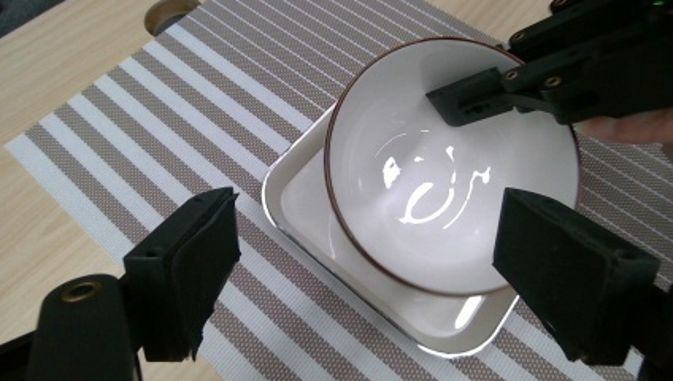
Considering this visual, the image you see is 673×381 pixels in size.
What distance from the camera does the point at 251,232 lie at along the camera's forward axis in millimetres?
213

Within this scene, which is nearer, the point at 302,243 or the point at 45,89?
the point at 302,243

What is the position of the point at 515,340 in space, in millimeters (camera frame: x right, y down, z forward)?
(99, 83, 189)

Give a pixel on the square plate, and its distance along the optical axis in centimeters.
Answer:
(310, 207), 21.6 centimeters

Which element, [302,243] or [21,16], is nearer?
[302,243]

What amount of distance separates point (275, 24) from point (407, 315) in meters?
0.240

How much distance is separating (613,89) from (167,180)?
235 mm

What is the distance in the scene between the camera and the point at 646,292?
0.063 metres

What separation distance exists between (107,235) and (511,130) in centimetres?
24.0

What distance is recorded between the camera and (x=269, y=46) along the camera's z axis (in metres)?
0.270

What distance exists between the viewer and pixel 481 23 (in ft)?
0.923

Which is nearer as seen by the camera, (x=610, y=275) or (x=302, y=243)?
(x=610, y=275)

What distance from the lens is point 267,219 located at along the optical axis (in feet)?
0.707

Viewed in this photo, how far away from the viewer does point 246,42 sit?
0.272 metres

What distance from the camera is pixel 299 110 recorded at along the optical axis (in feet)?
0.810

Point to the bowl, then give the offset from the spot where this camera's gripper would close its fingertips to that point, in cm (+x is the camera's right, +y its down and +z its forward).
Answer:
(453, 167), offset (5.2, -2.0, 6.8)

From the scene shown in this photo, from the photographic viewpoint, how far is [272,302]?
0.197 m

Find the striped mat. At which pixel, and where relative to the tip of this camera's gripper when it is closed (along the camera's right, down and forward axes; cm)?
(159, 102), offset (-13.8, -7.2, 13.6)

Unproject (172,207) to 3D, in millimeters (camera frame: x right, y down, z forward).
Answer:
(-105, 11, 219)

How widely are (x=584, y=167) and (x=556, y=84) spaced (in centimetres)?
13.2
